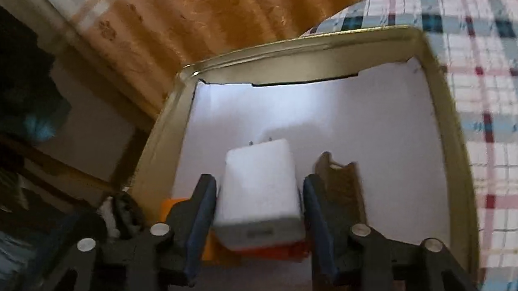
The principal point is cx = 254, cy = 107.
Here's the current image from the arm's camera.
Estimate where the white charger plug is relative to the camera in 3D, returning x, y, z in mm with axes x right, y forward, z up.
Answer: (1, 105, -34)
